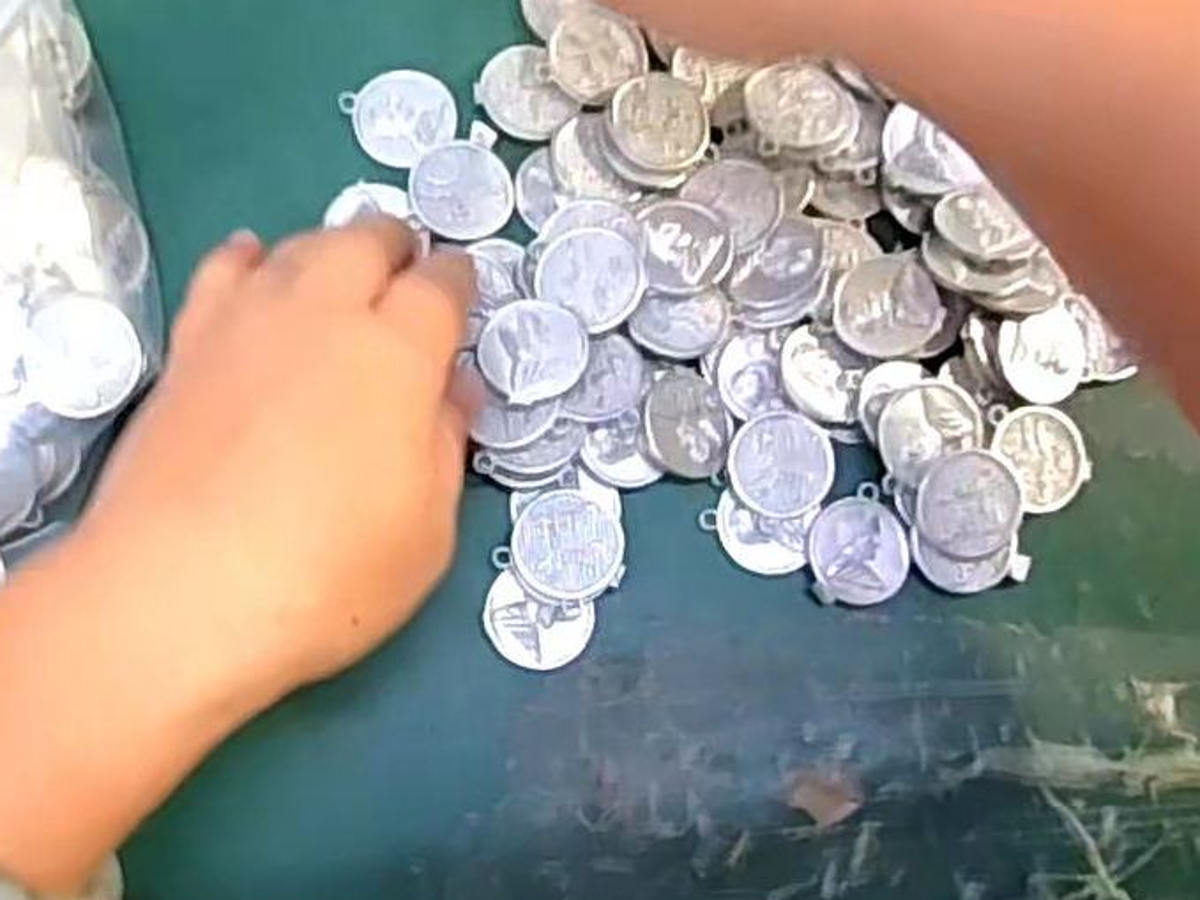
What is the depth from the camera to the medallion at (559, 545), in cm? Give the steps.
Opposite edges: (507, 547), (625, 547)
Physical size across the view ≈ 3.2 cm
Size in pixels = 625 − 507 = 118 px
Focal length ≈ 1160 px
Distance = focal length × physical size / size in pixels = 1160 × 3.2 / 118 = 31.5 cm
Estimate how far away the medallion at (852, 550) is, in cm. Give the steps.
Opposite edges: (858, 494), (858, 609)
Physical size across the view ≈ 3.2 cm
Size in pixels = 609 − 494 = 115 px
Distance = focal length × physical size / size in pixels = 1160 × 3.2 / 115 = 32.3 cm
